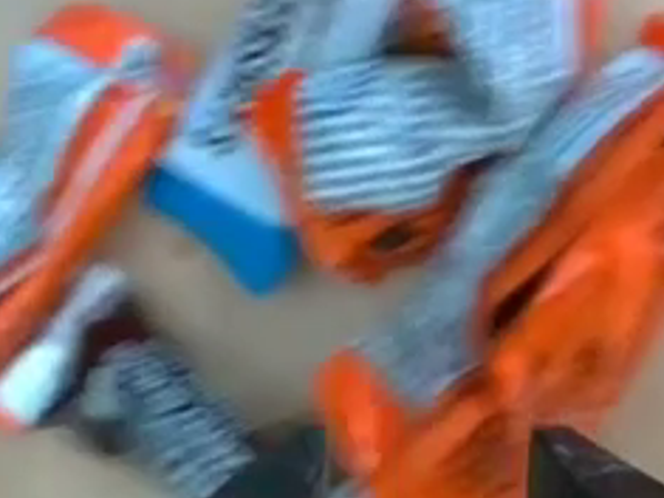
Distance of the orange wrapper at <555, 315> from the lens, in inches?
4.7
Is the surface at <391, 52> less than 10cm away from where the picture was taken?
No.
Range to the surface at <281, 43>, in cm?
15.0
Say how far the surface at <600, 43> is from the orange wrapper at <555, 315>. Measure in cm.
4.8
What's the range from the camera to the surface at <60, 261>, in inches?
6.5
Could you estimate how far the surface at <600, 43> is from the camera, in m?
0.143
